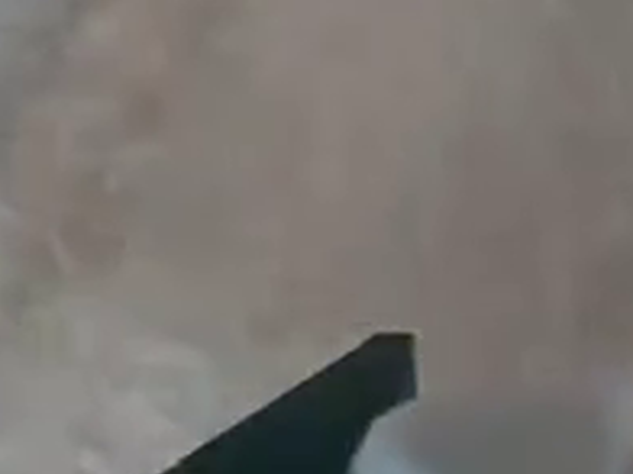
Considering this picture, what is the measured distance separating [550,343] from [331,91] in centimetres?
4.4

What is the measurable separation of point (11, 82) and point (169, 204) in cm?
2.3

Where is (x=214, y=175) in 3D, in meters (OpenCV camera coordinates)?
(-0.012, -0.008, 0.136)

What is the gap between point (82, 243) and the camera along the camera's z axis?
135mm

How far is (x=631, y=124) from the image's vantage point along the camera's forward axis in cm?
13.8

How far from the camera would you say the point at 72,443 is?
13.7 cm

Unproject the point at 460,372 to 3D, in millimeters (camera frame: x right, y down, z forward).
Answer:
(19, 18, 138)

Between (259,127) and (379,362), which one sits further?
(259,127)

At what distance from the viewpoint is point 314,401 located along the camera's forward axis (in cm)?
8.7

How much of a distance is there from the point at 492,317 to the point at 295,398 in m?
0.056

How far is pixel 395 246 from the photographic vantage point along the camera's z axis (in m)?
0.137

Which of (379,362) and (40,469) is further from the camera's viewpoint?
(40,469)

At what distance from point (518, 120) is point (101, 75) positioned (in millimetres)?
53

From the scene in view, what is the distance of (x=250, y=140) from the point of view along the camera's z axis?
13.6cm

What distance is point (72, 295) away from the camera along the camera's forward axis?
0.136 meters

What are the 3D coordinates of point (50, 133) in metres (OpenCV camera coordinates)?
(-0.031, -0.013, 0.135)

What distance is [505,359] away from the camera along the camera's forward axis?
0.138 meters

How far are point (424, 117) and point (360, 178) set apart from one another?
12 mm

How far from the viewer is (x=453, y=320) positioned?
0.453 ft

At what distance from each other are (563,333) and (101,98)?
0.217 ft
